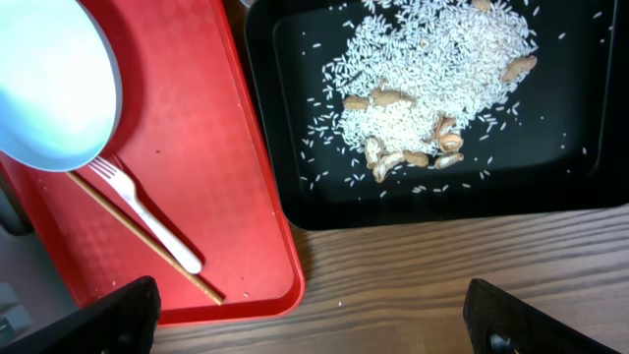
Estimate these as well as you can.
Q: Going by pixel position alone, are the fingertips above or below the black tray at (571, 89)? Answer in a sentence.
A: In the picture, the fingertips are below the black tray at (571, 89).
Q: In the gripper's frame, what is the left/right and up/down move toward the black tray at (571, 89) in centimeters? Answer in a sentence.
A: Along its own axes, the gripper should go toward the black tray by 19.6 centimeters right and 3.1 centimeters up.
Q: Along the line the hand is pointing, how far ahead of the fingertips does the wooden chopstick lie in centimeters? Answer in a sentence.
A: In the gripper's forward direction, the gap from the tips to the wooden chopstick measures 23.4 centimeters.
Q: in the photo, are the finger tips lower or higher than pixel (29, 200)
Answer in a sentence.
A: The finger tips are lower in the photo.
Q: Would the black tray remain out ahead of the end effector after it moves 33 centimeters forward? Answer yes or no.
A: no
